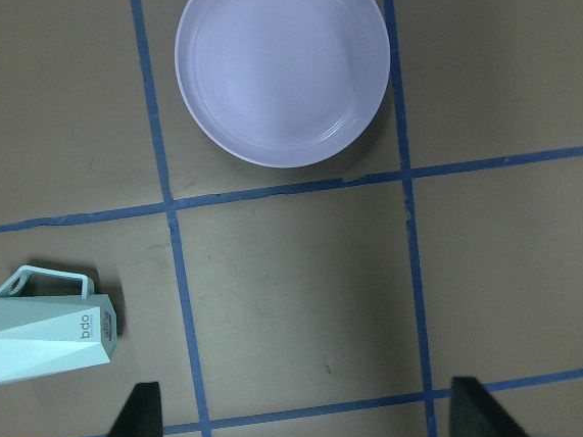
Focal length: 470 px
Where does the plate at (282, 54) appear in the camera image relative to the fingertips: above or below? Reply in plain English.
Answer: In the camera image, the plate at (282, 54) is above the fingertips.
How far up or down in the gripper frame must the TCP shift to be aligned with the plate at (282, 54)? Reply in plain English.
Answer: For the arm to point straight at the plate at (282, 54), its up/down shift in the end effector's frame is 18.3 cm up.
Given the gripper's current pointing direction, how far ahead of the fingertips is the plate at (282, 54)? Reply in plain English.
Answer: Along the gripper's pointing direction, the plate at (282, 54) lies ahead of the fingertips by 31.9 cm.
